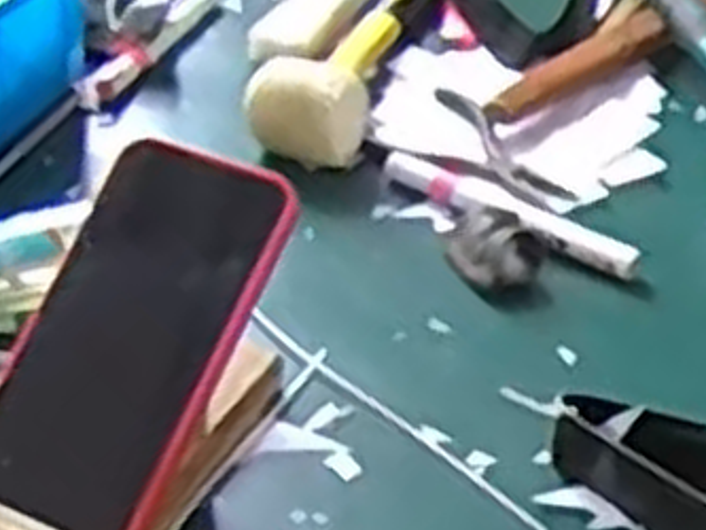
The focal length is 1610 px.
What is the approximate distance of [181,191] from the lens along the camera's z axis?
618 millimetres

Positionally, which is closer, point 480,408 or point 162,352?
point 162,352

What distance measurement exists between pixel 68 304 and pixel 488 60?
16.52 inches

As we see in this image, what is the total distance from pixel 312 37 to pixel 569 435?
36.1 cm

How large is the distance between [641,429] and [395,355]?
123 mm

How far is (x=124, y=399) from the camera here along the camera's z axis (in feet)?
2.050

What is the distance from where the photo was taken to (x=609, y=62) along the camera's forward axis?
0.934 meters

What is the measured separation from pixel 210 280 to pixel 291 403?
0.289ft

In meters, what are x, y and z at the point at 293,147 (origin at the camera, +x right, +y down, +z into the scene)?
(-0.031, -0.061, 0.846)

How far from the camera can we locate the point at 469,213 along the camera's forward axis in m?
0.800

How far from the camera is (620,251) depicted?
0.799m

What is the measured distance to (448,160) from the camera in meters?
0.853

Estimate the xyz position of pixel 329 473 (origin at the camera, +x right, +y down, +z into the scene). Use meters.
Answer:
(-0.010, 0.086, 0.666)

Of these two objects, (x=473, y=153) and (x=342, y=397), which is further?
(x=473, y=153)

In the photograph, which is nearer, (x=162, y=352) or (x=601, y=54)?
(x=162, y=352)

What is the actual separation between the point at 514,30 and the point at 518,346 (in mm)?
270

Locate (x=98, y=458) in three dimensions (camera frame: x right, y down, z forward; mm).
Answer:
(-100, 77, 627)

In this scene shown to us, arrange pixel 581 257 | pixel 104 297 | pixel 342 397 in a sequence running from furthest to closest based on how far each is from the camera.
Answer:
pixel 581 257, pixel 342 397, pixel 104 297

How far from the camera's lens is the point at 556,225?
0.808 metres

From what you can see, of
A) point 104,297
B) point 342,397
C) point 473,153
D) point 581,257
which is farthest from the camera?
point 473,153

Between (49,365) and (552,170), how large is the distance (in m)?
0.344

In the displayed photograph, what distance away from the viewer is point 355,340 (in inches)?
29.08

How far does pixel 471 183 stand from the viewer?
833 mm
